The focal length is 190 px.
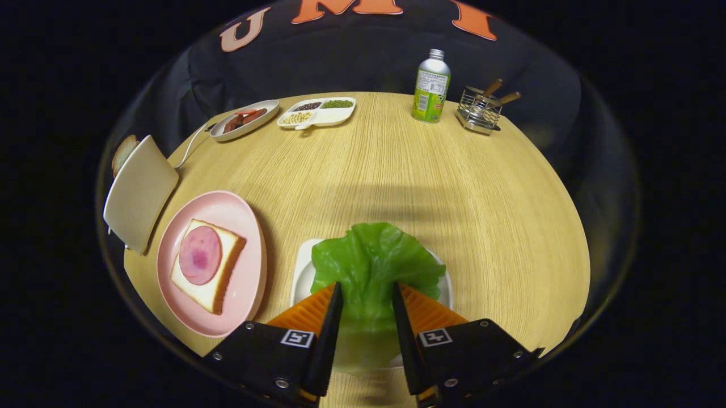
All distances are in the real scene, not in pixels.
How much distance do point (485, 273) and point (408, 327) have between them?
12.0 cm

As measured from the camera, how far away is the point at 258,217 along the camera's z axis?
19.9 cm

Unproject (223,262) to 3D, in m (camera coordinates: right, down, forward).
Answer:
(-0.150, 0.060, 0.142)

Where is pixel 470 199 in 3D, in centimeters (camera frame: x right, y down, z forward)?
(12.5, -1.6, 20.5)

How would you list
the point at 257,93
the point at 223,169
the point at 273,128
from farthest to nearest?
the point at 257,93
the point at 273,128
the point at 223,169

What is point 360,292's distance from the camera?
12.8cm

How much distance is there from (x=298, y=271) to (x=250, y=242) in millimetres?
69

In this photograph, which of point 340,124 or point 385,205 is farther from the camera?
point 340,124

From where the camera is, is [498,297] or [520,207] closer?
[498,297]

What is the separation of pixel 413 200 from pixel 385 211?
0.036 metres

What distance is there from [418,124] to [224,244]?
0.377 metres

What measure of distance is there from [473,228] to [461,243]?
0.027m

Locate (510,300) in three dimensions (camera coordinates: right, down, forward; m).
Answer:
(0.146, 0.105, 0.127)

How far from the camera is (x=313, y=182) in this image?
0.231 meters

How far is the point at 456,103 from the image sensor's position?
0.419 m

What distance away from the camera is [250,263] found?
0.157 meters

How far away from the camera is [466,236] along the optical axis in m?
0.177

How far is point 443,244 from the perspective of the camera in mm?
174

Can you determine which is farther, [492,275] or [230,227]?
[230,227]

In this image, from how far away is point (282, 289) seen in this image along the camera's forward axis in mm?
151

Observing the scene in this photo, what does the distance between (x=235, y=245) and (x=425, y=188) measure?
0.229 meters

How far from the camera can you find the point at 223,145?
1.017 ft

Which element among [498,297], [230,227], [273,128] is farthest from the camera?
[273,128]
